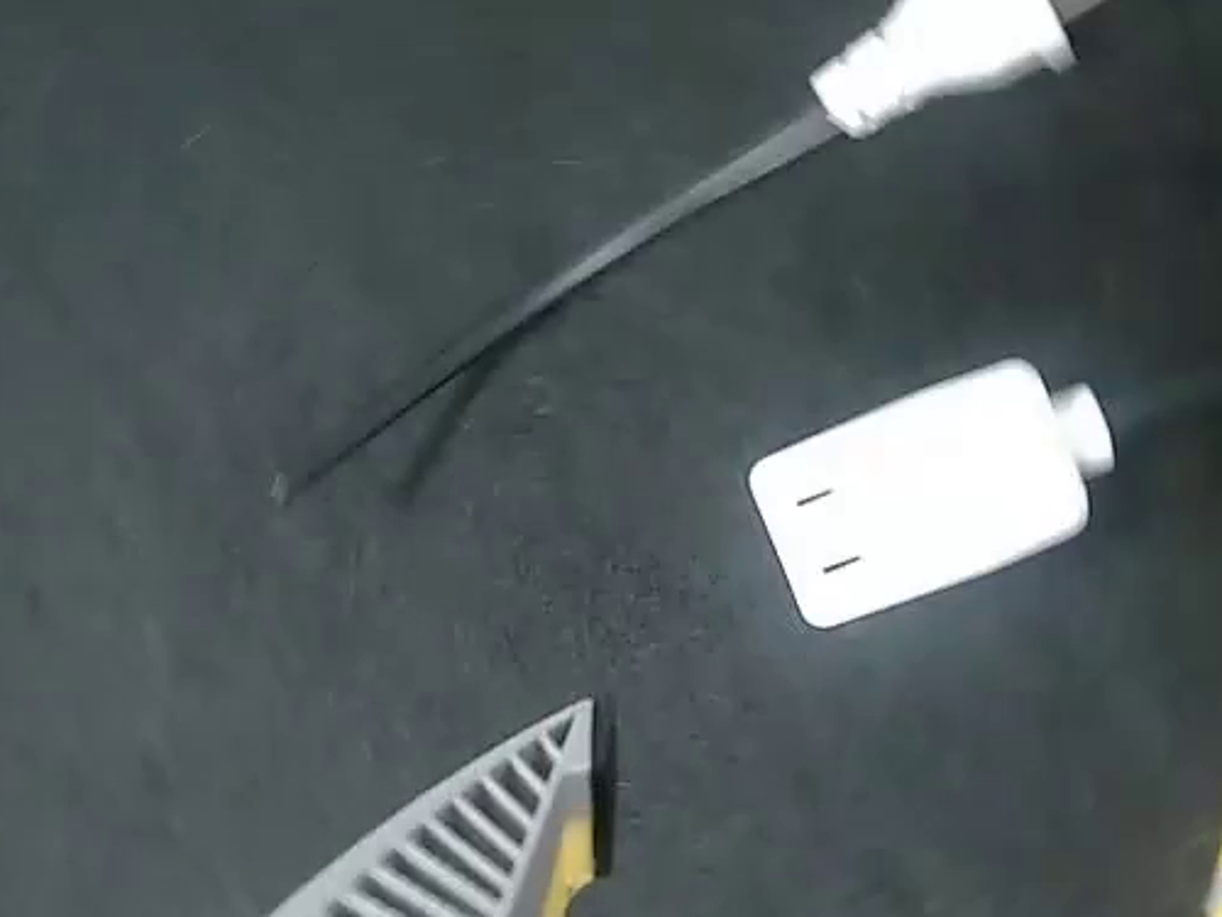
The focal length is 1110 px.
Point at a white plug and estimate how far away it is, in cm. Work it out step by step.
Pixel: (951, 482)
Endpoints: (779, 553), (1102, 420)
Size in the image = sqrt((1102 - 779)^2 + (553 - 420)^2) = 349 px
Real size: about 5.5 cm
Depth = focal length * real size / size in the image = 1110 * 5.5 / 349 = 17.5 cm
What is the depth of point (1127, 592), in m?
0.19
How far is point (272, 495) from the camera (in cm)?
24.7
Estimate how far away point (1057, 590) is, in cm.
19.0
